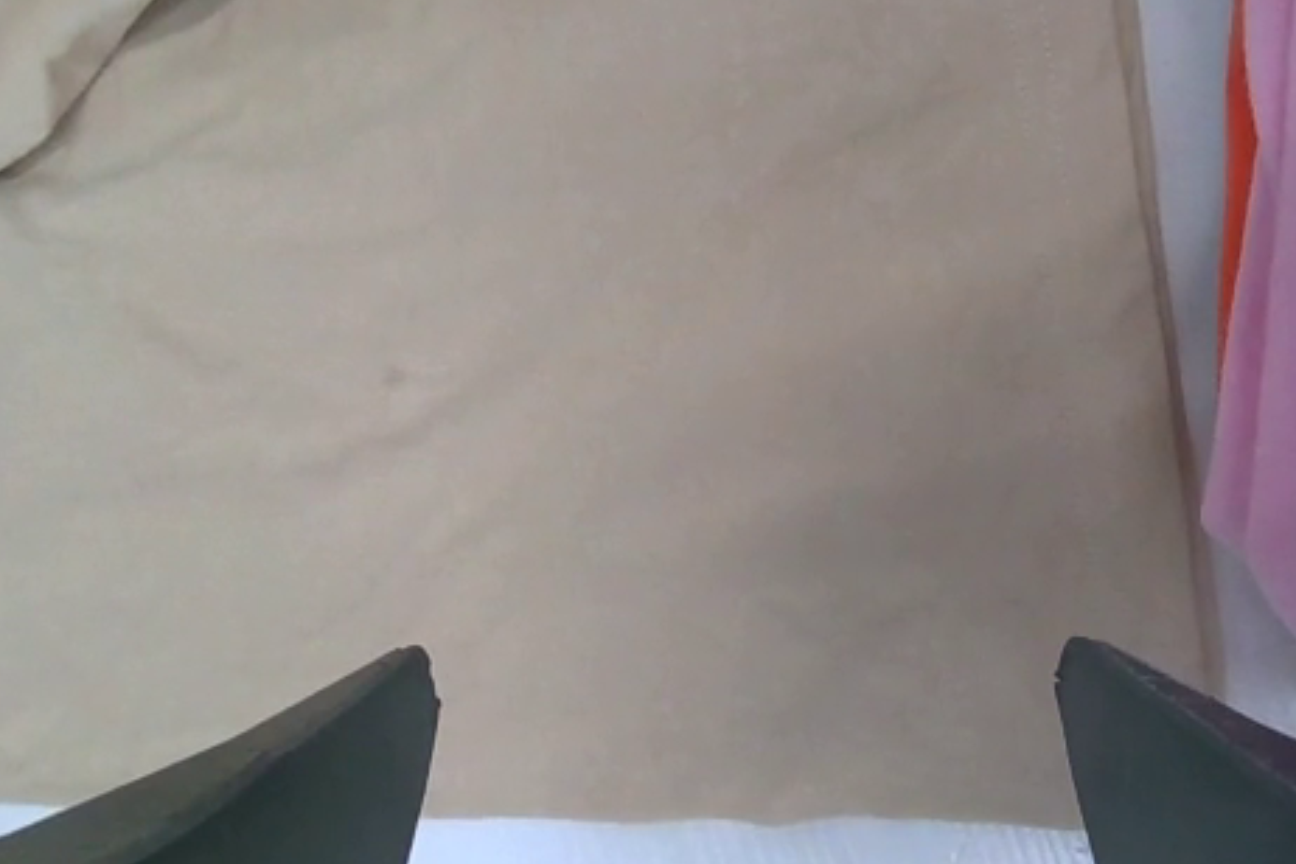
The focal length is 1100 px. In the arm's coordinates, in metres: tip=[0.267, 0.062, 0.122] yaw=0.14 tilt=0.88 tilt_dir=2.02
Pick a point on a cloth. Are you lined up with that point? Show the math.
Cloth: pixel (612, 295)
Going straight down, the gripper lands at: (918, 592)
Error right in the picture ≈ -0.076 m
Error up in the picture ≈ 0.072 m
Picture right, in the arm's axes = (cos(yaw), sin(yaw)) = (cos(0.14), sin(0.14)) = (0.990, 0.140)
Picture up, in the arm's axes = (-sin(yaw), cos(yaw)) = (-0.140, 0.990)
Move = error right × picture right + error up × picture up = -0.076 × (0.990, 0.140) + 0.072 × (-0.140, 0.990) = (-0.085, 0.061) m
Goal = tip + move = (0.267, 0.062) + (-0.085, 0.061) = (0.182, 0.123) m
Length of the move = √((-0.085)² + 0.061²) = 0.105 m
Lined up (within 0.02 m)? 0.105 ≥ 0.02, so no
